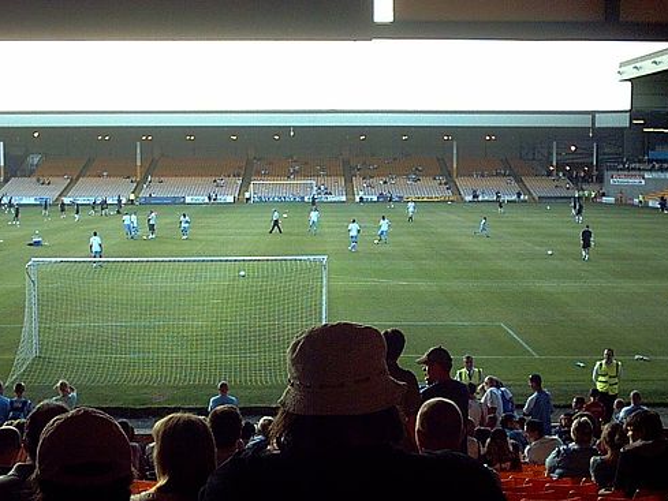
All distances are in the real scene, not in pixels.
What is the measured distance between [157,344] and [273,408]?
18.9ft

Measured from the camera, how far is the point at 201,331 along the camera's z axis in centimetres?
2271

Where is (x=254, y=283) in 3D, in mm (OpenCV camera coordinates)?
(-2384, 988, 29562)

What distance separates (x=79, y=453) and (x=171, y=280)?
2780 centimetres

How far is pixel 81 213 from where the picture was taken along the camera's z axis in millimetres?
67246

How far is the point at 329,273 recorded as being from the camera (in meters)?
32.7

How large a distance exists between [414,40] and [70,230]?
152ft

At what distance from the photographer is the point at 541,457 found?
10006 mm

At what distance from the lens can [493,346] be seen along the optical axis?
68.6 ft

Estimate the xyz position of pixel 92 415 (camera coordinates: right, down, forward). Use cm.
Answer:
(-72, 49, 295)

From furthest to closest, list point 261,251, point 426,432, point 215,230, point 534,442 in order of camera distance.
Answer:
point 215,230
point 261,251
point 534,442
point 426,432

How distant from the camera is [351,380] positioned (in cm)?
247

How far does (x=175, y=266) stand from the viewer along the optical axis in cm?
3445

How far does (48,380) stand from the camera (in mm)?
18302

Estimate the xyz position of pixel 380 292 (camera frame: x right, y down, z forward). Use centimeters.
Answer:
(135, 123, 2838)

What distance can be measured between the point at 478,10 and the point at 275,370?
12920 millimetres

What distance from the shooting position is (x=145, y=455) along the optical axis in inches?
387

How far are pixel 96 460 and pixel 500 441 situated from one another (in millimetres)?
6155

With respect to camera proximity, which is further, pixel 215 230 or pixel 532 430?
pixel 215 230

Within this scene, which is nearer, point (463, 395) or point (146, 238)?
point (463, 395)

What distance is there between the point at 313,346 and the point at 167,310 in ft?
75.8

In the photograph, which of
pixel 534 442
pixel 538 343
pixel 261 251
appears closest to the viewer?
pixel 534 442

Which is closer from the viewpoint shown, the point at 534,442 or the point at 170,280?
the point at 534,442
